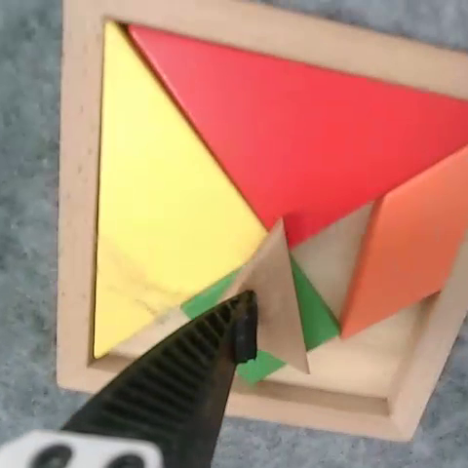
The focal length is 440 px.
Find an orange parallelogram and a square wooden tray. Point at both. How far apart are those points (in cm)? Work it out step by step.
Orange parallelogram: pixel (414, 235), depth: about 12.3 cm
Square wooden tray: pixel (76, 195), depth: about 11.9 cm
Difference in the image plane: about 9.3 cm
Depth difference = 12.3 - 11.9 = 0.4 cm
Total distance = sqrt(difference in the image plane^2 + depth difference^2) = sqrt(9.3^2 + 0.4^2) = 9.3 cm
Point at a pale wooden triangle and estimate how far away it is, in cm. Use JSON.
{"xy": [278, 293], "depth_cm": 12.2}
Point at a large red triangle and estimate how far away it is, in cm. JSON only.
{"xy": [322, 128], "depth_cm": 11.2}
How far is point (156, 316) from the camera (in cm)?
13.3
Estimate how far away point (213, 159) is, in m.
0.116
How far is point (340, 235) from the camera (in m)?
0.131
